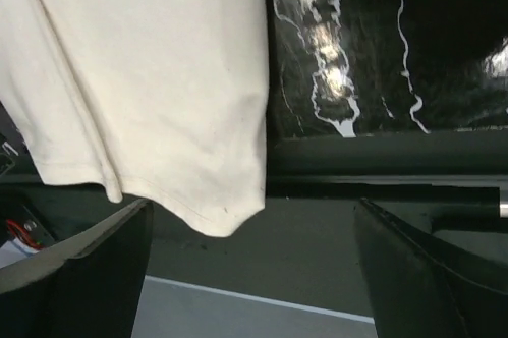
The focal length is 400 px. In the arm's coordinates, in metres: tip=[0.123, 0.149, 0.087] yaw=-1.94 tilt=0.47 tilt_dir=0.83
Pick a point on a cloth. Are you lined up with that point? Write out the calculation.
Cloth: pixel (113, 25)
Where the gripper would land: (319, 105)
Error right in the picture ≈ -0.120 m
Error up in the picture ≈ 0.024 m
Picture right, in the arm's axes = (cos(yaw), sin(yaw)) = (cos(-1.94), sin(-1.94)) = (-0.361, -0.933)
Picture up, in the arm's axes = (-sin(yaw), cos(yaw)) = (0.933, -0.361)
Move = error right · picture right + error up · picture up = -0.120 · (-0.361, -0.933) + 0.024 · (0.933, -0.361) = (0.066, 0.103) m
Target = tip + move = (0.123, 0.149) + (0.066, 0.103) = (0.189, 0.252) m
Distance to move = √(0.066² + 0.103²) = 0.122 m
Lined up (within 0.02 m)? 0.122 ≥ 0.02, so no
